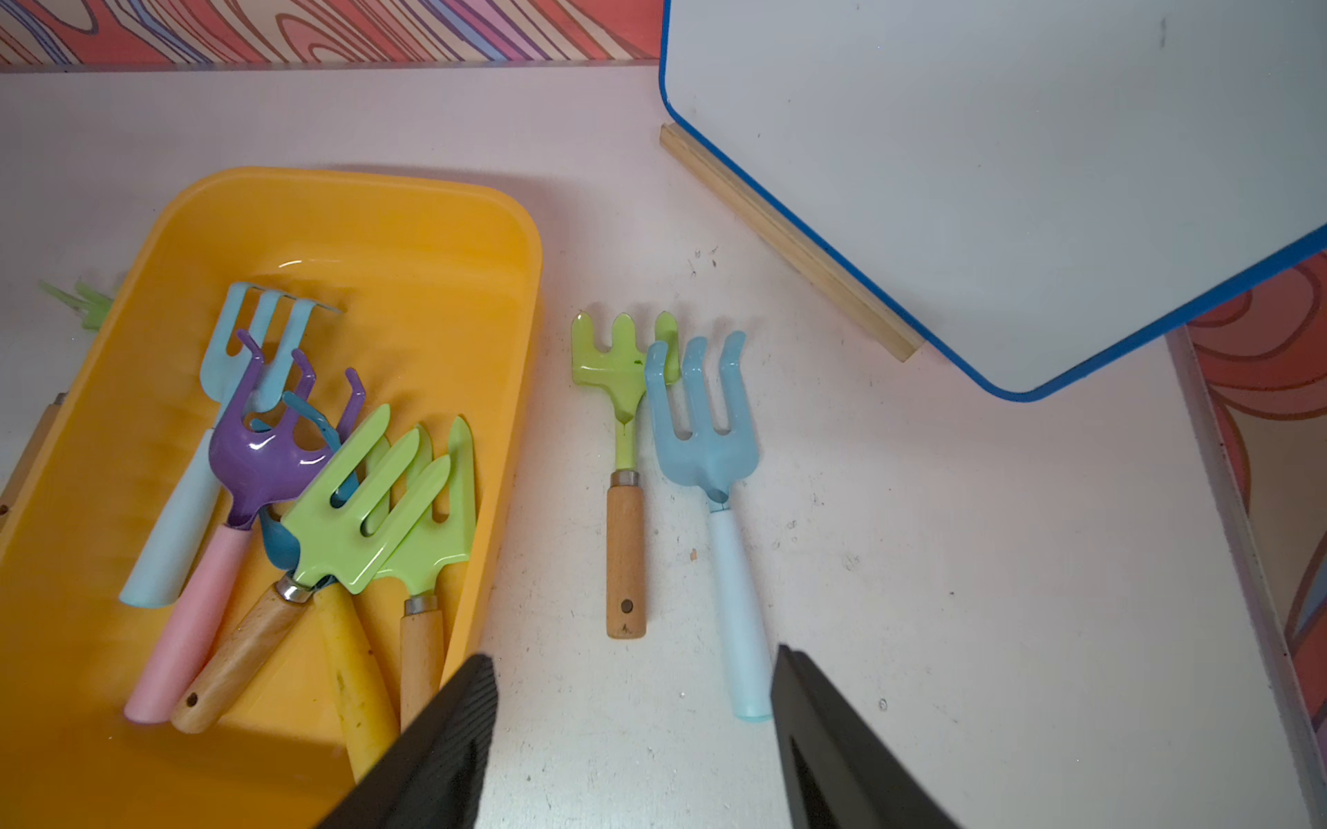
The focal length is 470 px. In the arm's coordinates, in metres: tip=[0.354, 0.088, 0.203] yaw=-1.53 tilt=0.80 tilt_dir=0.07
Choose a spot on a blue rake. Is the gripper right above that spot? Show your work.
Blue rake: at (707, 437)
Where the gripper would land: (653, 619)
Gap right in the picture ≈ 0.033 m
Gap up in the picture ≈ 0.101 m
Picture right, in the arm's axes = (cos(yaw), sin(yaw)) = (cos(-1.53), sin(-1.53)) = (0.041, -0.999)
Picture up, in the arm's axes = (-sin(yaw), cos(yaw)) = (0.999, 0.041)
Move = gap right × picture right + gap up × picture up = 0.033 × (0.041, -0.999) + 0.101 × (0.999, 0.041) = (0.102, -0.029) m
New position = tip + move = (0.354, 0.088) + (0.102, -0.029) = (0.456, 0.059) m
Length of the move = √(0.102² + (-0.029)²) = 0.106 m
Lined up (within 0.02 m)? 0.106 ≥ 0.02, so no
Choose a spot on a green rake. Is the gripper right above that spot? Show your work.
Green rake: at (623, 401)
Where the gripper would land: (653, 619)
Gap right in the picture ≈ -0.021 m
Gap up in the picture ≈ 0.123 m
Picture right, in the arm's axes = (cos(yaw), sin(yaw)) = (cos(-1.53), sin(-1.53)) = (0.041, -0.999)
Picture up, in the arm's axes = (-sin(yaw), cos(yaw)) = (0.999, 0.041)
Move = gap right × picture right + gap up × picture up = -0.021 × (0.041, -0.999) + 0.123 × (0.999, 0.041) = (0.122, 0.026) m
New position = tip + move = (0.354, 0.088) + (0.122, 0.026) = (0.476, 0.114) m
Length of the move = √(0.122² + 0.026²) = 0.125 m
Lined up (within 0.02 m)? 0.125 ≥ 0.02, so no
